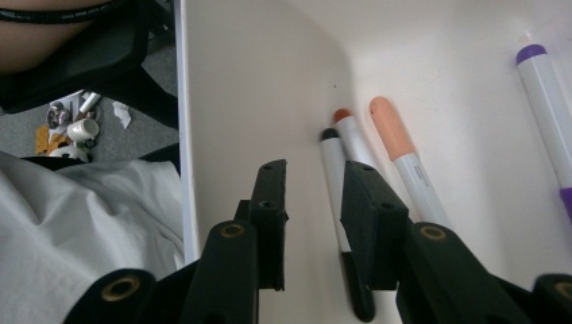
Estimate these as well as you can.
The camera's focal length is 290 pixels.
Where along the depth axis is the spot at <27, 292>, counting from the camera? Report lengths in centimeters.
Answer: 30.8 cm
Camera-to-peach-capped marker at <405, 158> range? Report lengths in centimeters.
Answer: 19.6 cm
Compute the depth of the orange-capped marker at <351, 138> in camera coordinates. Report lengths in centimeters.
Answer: 21.1 cm
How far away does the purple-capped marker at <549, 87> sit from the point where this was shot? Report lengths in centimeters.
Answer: 17.1 cm
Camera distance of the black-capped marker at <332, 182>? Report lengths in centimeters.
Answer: 20.5 cm
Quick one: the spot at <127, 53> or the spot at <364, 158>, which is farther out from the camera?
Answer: the spot at <127, 53>
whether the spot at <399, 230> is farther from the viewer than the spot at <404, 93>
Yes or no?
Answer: no
